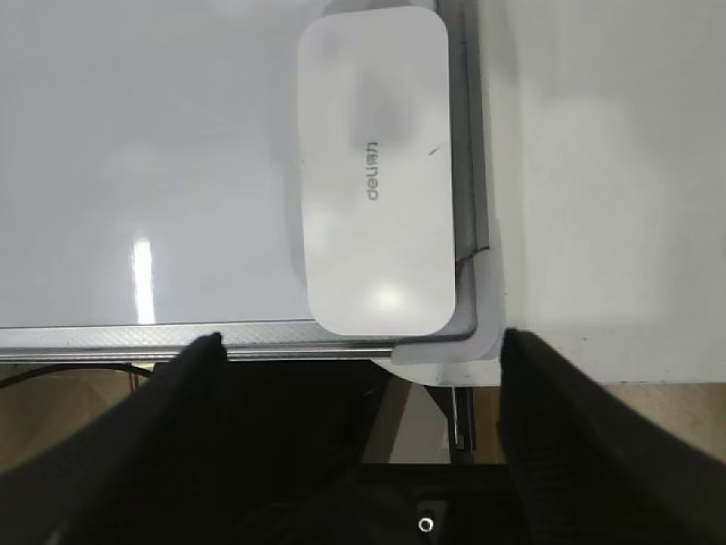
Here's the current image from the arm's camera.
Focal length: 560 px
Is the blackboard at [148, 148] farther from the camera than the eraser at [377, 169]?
Yes
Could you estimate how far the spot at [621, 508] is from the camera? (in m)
I'd estimate 0.072m.
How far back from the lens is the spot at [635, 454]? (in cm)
Estimated at 7.4cm.
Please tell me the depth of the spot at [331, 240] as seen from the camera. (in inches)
8.8in, roughly.
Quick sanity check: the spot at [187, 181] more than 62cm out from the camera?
No
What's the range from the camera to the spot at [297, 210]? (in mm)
The depth is 258mm.
